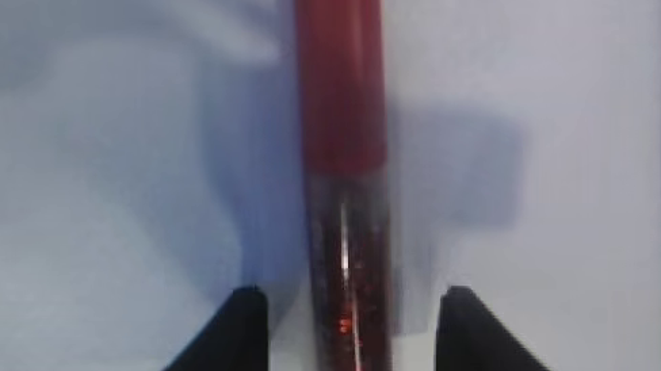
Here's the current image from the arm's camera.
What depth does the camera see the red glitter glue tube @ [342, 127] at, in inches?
3.9
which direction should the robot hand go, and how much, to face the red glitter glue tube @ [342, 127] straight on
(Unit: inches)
left by 0.1 / up by 1.6
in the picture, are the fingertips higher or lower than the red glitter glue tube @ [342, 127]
lower
